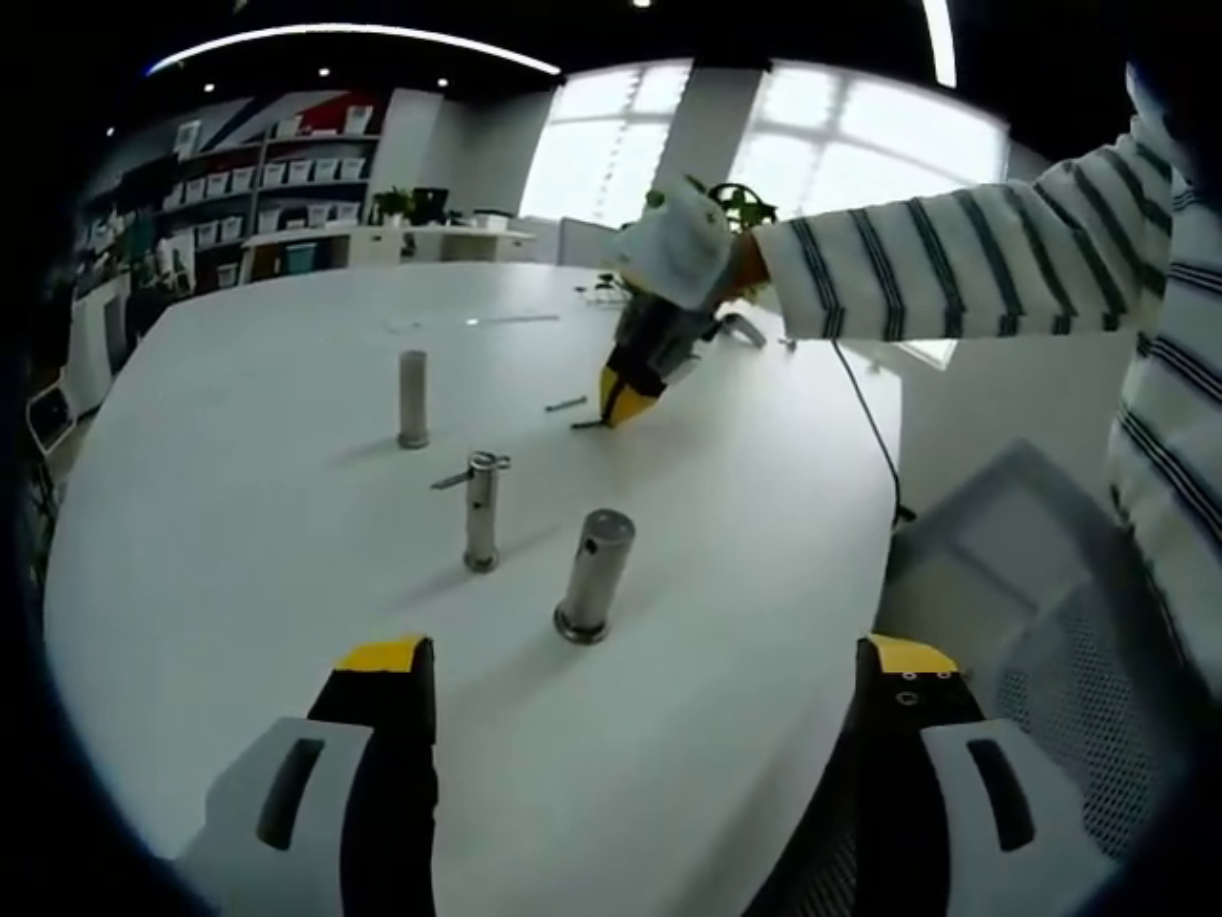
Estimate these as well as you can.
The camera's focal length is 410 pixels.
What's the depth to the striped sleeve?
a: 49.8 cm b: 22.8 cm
b
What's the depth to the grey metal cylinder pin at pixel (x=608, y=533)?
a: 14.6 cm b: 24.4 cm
a
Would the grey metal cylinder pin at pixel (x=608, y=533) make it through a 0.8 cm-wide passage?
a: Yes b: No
b
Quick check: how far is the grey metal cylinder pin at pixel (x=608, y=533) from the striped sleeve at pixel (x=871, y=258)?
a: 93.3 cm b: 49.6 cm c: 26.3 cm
c
